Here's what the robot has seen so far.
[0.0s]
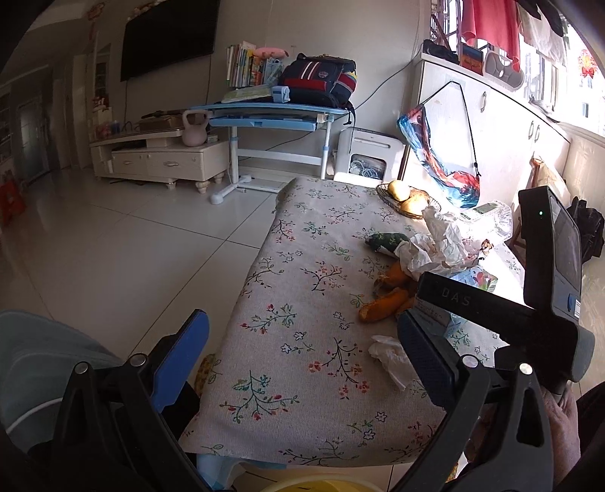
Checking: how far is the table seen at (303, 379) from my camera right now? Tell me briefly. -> About 16.4 centimeters.
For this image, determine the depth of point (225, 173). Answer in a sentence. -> Its depth is about 154.9 centimeters.
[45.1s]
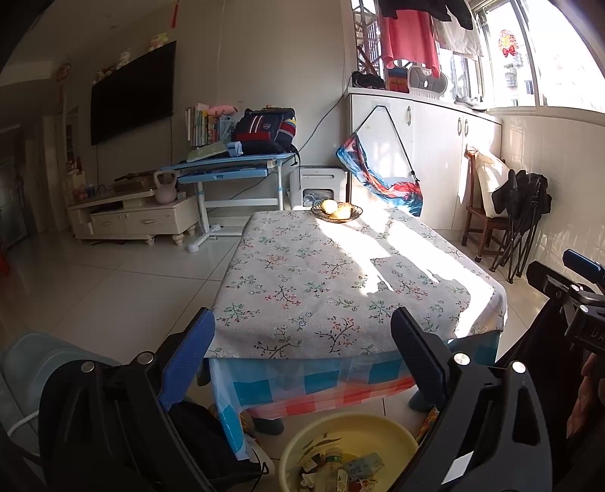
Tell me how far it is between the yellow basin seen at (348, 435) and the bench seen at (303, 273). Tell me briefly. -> ~34.8 centimeters
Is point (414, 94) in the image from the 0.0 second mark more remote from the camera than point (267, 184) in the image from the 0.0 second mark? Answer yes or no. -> No.
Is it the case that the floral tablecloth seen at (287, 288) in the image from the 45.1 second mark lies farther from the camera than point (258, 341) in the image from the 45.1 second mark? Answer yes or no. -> Yes.
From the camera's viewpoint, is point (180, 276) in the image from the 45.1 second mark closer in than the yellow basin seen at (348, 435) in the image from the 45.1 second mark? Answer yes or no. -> No.
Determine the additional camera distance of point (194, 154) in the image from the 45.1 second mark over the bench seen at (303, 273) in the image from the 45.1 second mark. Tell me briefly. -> 86.7 centimeters farther.
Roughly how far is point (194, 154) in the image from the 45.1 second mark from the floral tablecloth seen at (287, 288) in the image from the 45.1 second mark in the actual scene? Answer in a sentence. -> My estimate is 128.1 centimeters.
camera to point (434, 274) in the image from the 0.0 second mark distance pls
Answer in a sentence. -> The depth is 14.1 centimeters.
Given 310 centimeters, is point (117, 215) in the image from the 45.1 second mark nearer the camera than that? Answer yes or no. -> Yes.
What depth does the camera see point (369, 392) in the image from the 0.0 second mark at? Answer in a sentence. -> The camera is 15.6 centimeters from point (369, 392) in the image from the 0.0 second mark.
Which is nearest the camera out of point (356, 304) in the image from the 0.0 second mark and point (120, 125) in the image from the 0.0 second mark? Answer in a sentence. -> That's point (356, 304) in the image from the 0.0 second mark.
